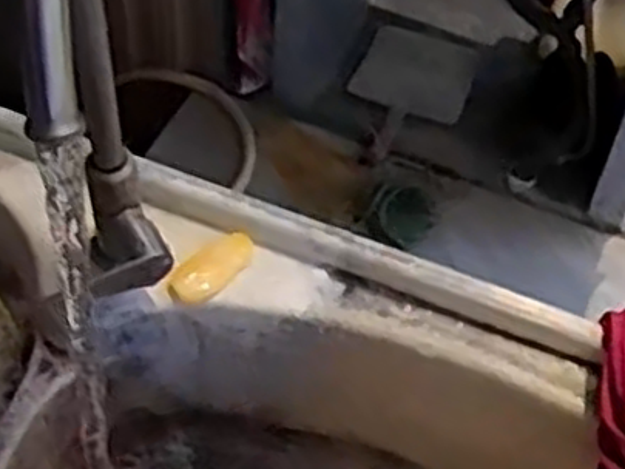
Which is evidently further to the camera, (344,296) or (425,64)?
(425,64)

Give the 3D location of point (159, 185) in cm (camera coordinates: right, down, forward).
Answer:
(-9.6, -3.0, 65.8)

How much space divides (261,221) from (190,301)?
0.217 ft

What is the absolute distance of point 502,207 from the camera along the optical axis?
164.3cm

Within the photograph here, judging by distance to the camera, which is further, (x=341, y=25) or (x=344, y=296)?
(x=341, y=25)

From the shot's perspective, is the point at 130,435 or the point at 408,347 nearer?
the point at 408,347

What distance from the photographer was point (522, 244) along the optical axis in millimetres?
1609

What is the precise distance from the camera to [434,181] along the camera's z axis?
1.645 m

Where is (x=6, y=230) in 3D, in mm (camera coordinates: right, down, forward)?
(-205, -2, 701)

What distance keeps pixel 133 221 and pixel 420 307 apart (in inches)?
7.09

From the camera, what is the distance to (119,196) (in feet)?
1.957

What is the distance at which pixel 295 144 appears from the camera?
1.636 meters

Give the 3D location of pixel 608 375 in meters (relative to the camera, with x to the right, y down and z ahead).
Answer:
(0.166, 0.079, 0.585)

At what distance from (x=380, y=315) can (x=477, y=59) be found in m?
1.258

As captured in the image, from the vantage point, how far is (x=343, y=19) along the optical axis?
169.0cm

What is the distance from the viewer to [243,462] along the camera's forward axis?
0.732 m

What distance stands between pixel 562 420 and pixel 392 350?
0.357 ft

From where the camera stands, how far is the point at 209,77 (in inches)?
70.70

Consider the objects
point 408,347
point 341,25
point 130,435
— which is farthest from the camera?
point 341,25

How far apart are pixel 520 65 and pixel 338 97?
0.328 metres

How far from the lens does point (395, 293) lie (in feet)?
2.078

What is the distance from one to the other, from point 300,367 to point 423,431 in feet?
0.313

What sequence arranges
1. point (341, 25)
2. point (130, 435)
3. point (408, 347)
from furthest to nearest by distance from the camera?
point (341, 25) > point (130, 435) > point (408, 347)
